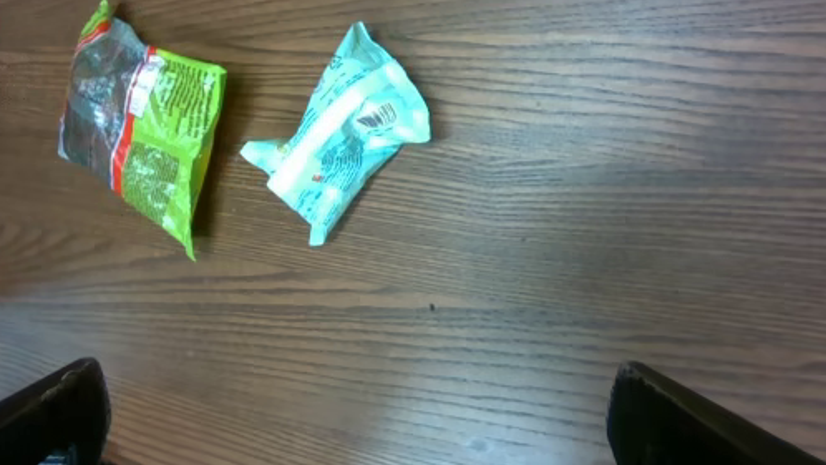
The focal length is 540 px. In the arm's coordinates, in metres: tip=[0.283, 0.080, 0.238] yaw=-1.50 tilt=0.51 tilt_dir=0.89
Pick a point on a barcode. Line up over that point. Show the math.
Barcode: pixel (383, 115)
Going straight down, the gripper lands at: (511, 217)
Error right in the picture ≈ -0.072 m
Error up in the picture ≈ 0.060 m
Picture right, in the arm's axes = (cos(yaw), sin(yaw)) = (cos(-1.50), sin(-1.50)) = (0.071, -0.997)
Picture up, in the arm's axes = (-sin(yaw), cos(yaw)) = (0.997, 0.071)
Move = error right × picture right + error up × picture up = -0.072 × (0.071, -0.997) + 0.060 × (0.997, 0.071) = (0.055, 0.076) m
New position = tip + move = (0.283, 0.080) + (0.055, 0.076) = (0.338, 0.156) m
Distance to move = √(0.055² + 0.076²) = 0.094 m
Lined up to begin with (within 0.02 m)? 0.094 ≥ 0.02, so no
